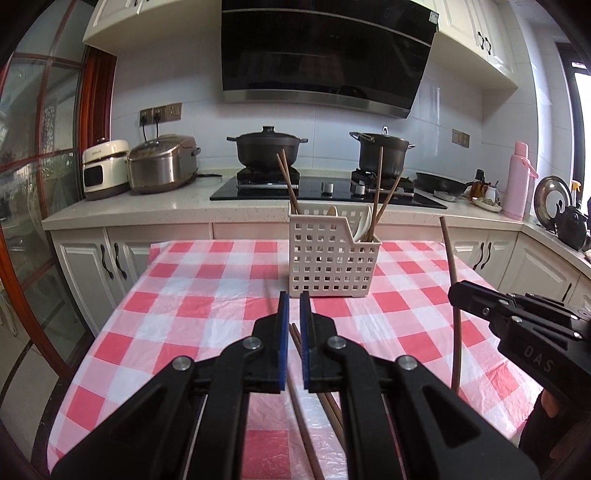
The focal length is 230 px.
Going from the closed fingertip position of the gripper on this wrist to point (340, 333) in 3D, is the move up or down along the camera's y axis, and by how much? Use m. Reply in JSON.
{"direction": "down", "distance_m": 0.097}

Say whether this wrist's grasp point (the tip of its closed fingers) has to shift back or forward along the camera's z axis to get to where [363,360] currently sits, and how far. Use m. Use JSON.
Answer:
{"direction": "back", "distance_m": 0.060}

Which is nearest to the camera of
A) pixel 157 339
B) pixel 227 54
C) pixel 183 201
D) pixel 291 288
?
pixel 157 339

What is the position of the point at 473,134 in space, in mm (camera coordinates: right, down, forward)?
(1218, -740, 1063)

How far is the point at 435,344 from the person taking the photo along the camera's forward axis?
27.2 cm

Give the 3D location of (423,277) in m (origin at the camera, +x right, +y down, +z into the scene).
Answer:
(0.288, 0.078, 0.449)

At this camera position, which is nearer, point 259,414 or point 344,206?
point 259,414

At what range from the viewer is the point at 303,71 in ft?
2.521

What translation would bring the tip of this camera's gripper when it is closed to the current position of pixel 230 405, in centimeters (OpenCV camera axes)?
(-1.7, 0.9, -8.2)

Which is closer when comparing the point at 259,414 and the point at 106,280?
the point at 259,414

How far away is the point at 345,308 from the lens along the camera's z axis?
1.185 ft

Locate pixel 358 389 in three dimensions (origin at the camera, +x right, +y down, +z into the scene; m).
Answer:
(0.019, 0.044, 0.057)

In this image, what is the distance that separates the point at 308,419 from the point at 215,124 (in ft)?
3.840

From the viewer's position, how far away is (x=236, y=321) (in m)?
0.325

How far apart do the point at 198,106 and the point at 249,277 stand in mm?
968

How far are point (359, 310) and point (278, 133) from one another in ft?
2.152

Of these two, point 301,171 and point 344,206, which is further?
point 301,171

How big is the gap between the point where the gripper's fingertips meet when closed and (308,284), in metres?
0.246

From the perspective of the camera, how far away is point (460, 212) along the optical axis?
0.676 metres

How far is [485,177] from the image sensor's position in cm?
115.7

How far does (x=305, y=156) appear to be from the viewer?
1087 millimetres

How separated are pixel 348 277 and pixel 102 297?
2.955ft

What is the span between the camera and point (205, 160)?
3.415ft

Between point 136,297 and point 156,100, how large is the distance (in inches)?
42.51

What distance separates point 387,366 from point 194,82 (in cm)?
127.7

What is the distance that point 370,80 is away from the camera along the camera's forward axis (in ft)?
2.619

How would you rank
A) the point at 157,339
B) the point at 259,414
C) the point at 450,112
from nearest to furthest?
the point at 259,414 < the point at 157,339 < the point at 450,112
